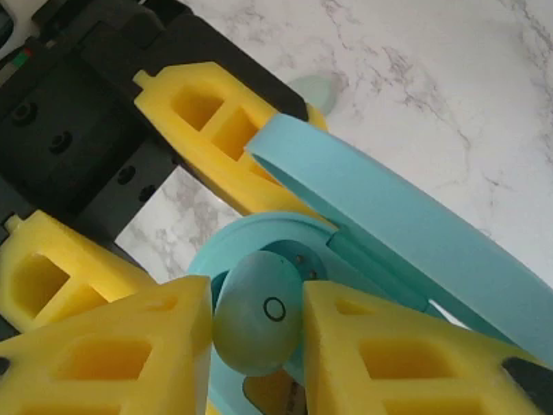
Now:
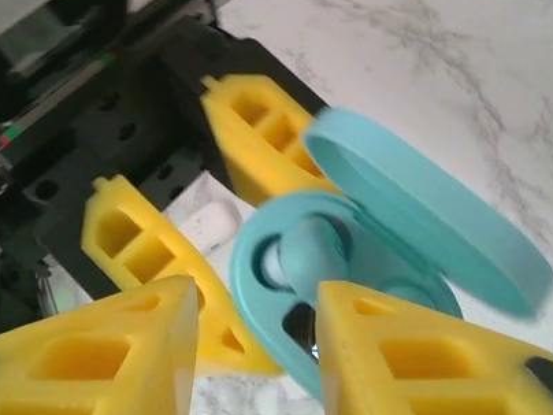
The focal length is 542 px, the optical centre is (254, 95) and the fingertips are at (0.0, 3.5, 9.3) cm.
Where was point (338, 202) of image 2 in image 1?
[306, 224]
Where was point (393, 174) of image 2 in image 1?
[348, 209]
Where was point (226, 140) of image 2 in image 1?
[175, 145]
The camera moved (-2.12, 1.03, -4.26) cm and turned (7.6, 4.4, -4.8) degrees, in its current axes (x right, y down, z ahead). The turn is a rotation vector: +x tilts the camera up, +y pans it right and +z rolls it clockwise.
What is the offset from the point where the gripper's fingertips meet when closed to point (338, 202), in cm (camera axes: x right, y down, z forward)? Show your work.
In image 1: (306, 224)
Lens distortion: small
With the camera's turn undone = (306, 224) rotated by (-7.6, -4.4, 4.8) degrees = (251, 305)
Parallax in y = 305 - 202 = 103 px
Pixels from centre = 305 - 95 = 210 px
Depth = (focal length * move down - pixels from centre * move ahead) / parallax = (542 * 1.03 - 210 * (-4.26)) / 103 = (558.26 - (-894.6)) / 103 = 1452.86 / 103 = 14.1 cm
Right of the camera = (x - centre x) * depth / focal length = (338 - 254) * 14.1 / 542 = 2.2 cm
Down from the camera = (y - centre y) * depth / focal length = (202 - 95) * 14.1 / 542 = 2.8 cm
Offset = (right, down, depth) - fingertips = (2.2, 2.8, 14.1) - (0.0, 3.5, 9.3) = (2.2, -0.7, 4.8) cm
Would closing now pinch that exact spot? no
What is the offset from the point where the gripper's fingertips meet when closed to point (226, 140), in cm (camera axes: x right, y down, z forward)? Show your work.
In image 1: (175, 145)
Lens distortion: small
With the camera's turn undone = (175, 145) rotated by (-7.6, -4.4, 4.8) degrees = (123, 211)
Parallax in x = 123 - 226 = -103 px
Pixels from centre = 123 - 254 = -131 px
Depth = (focal length * move right - pixels from centre * move ahead) / parallax = (542 * (-2.12) - (-131) * (-4.26)) / (-103) = (-1149.04 - 558.06) / (-103) = -1707.1 / (-103) = 16.6 cm
Right of the camera = (x - centre x) * depth / focal length = (226 - 254) * 16.6 / 542 = -0.9 cm
Down from the camera = (y - centre y) * depth / focal length = (140 - 95) * 16.6 / 542 = 1.4 cm
Offset = (right, down, depth) - fingertips = (-0.9, 1.4, 16.6) - (0.0, 3.5, 9.3) = (-0.9, -2.1, 7.3) cm
Would closing now pinch that exact spot? no
